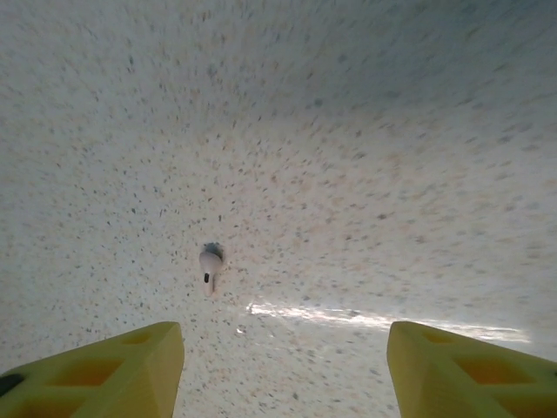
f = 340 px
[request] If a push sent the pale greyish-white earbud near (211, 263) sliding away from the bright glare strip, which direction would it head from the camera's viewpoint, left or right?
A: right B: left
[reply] B
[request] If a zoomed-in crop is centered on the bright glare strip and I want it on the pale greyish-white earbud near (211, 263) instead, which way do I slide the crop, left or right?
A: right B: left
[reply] B
